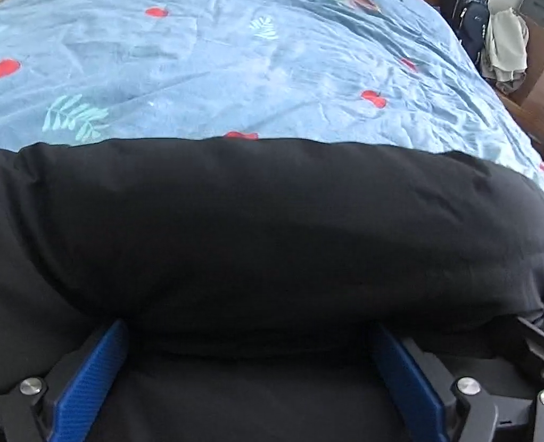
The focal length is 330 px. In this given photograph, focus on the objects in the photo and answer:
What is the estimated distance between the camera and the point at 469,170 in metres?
0.099

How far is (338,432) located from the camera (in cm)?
8.2

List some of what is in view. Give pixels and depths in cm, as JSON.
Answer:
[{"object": "black padded jacket", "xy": [232, 240], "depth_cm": 8.7}, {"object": "bed", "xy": [200, 44], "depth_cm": 43.2}]

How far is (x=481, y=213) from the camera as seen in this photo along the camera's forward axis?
91 mm

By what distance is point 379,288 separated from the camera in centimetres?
9.0

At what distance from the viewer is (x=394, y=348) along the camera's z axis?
0.290ft

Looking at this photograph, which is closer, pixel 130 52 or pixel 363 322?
pixel 363 322

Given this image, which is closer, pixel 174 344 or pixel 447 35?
pixel 174 344

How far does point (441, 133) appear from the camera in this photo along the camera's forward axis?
460 mm

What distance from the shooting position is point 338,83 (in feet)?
1.513

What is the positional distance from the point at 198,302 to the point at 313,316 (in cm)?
3.4

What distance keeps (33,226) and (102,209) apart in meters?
0.029

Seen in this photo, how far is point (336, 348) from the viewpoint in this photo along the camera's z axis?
0.106 m

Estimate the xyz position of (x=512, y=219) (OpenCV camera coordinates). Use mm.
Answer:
(84, -1, 91)

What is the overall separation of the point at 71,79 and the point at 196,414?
0.393 meters

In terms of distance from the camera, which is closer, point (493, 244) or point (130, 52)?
point (493, 244)

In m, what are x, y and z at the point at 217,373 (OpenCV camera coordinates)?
(-0.018, 0.050, 0.099)

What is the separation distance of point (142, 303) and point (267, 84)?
0.370 metres
